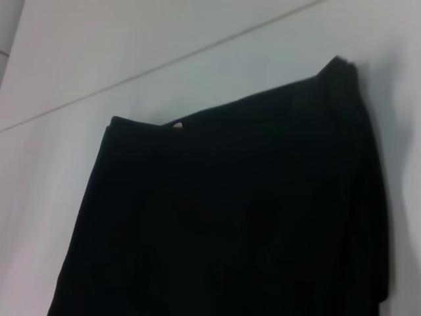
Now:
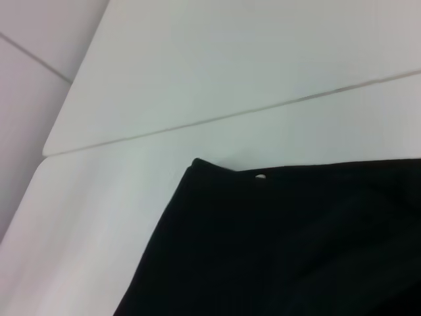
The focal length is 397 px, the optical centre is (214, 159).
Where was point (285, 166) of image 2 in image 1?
[201, 112]
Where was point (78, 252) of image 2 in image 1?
[32, 221]
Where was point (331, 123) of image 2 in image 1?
[237, 65]
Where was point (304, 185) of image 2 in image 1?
[217, 128]
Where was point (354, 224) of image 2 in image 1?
[257, 155]
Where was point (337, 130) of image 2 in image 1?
[242, 71]
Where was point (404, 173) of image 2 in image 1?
[294, 103]
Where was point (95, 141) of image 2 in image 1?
[35, 112]
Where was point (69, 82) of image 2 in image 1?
[6, 55]
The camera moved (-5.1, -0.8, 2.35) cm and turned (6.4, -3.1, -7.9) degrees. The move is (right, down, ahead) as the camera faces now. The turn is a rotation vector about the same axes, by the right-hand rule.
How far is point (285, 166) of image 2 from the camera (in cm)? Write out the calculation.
Same point in image 1: (201, 112)
Lens distortion: small
Without the rotation = (201, 112) rotated by (-6.4, 3.1, 7.9) degrees = (226, 157)
Disparity in x = 226 - 285 = -59 px
Pixels from centre = 226 - 214 = 12 px
Depth = (focal length * move right - pixels from centre * move ahead) / disparity = (397 * (-5.1) - 12 * 2.35) / (-59) = (-2024.7 - 28.2) / (-59) = -2052.9 / (-59) = 34.8 cm
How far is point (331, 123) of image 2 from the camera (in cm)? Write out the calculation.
Same point in image 1: (237, 65)
Lens distortion: small
Without the rotation = (237, 65) rotated by (-6.4, 3.1, 7.9) degrees = (267, 116)
Disparity in x = 267 - 331 = -64 px
Pixels from centre = 267 - 214 = 53 px
Depth = (focal length * move right - pixels from centre * move ahead) / disparity = (397 * (-5.1) - 53 * 2.35) / (-64) = (-2024.7 - 124.55) / (-64) = -2149.25 / (-64) = 33.6 cm
